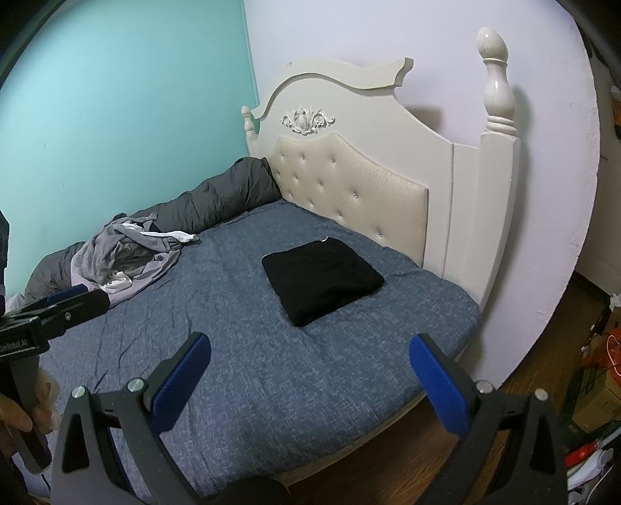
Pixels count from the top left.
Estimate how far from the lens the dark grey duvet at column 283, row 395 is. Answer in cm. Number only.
37.9

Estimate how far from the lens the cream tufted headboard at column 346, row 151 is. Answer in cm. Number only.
62.7

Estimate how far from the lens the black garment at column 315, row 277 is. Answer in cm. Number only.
56.4

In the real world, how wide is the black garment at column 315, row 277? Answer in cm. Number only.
22.3

